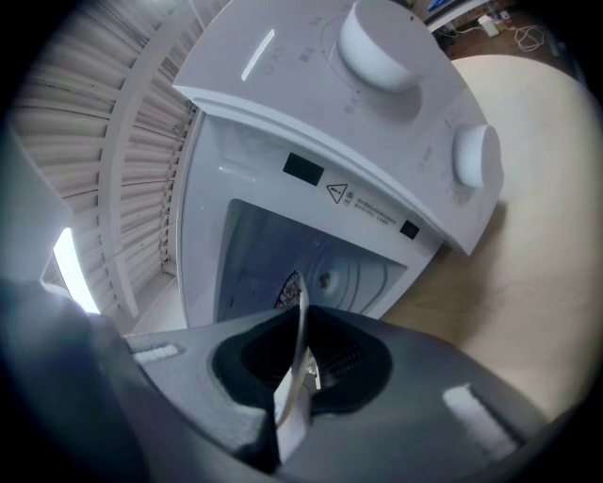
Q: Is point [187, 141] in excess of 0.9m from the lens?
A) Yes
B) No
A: A
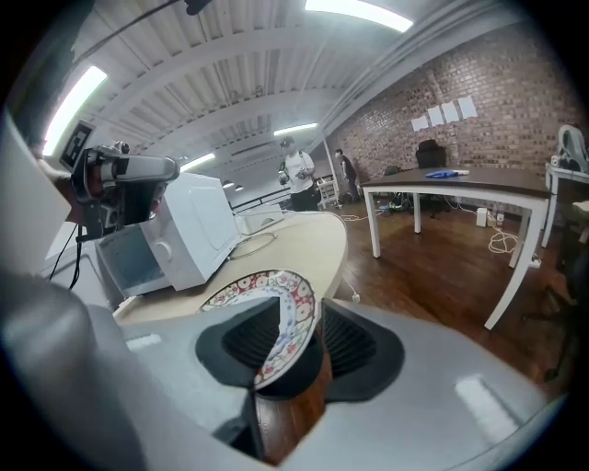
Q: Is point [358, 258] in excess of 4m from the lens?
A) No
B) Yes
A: A
